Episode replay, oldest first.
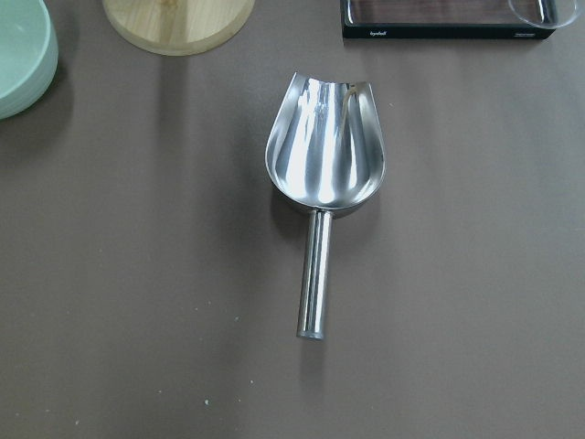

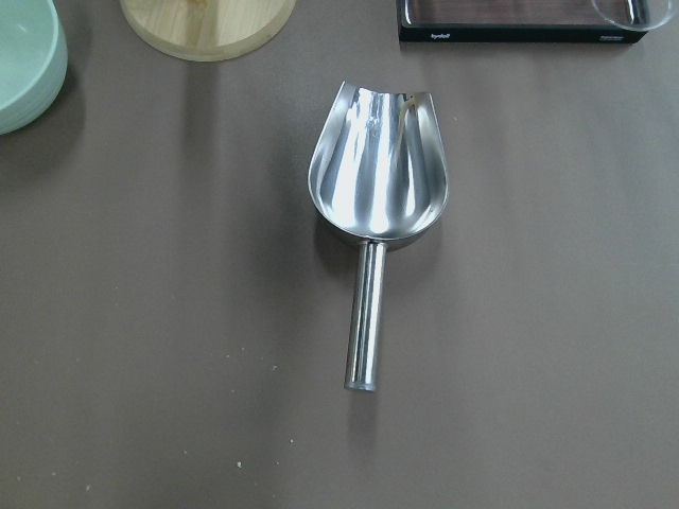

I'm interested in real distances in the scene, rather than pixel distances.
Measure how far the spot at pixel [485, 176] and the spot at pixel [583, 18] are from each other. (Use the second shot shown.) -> ~16.3 cm.
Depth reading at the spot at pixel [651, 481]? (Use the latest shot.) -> ~32.3 cm.
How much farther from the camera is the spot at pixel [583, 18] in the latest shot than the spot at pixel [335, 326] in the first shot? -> 6.5 cm.
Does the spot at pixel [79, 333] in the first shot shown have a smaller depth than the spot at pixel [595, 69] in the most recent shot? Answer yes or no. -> Yes.
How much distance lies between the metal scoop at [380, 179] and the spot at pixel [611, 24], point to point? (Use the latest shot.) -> ~23.9 cm.
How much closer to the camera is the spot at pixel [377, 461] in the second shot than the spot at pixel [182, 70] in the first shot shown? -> 7.4 cm.
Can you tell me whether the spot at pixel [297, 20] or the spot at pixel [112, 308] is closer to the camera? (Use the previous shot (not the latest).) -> The spot at pixel [112, 308].
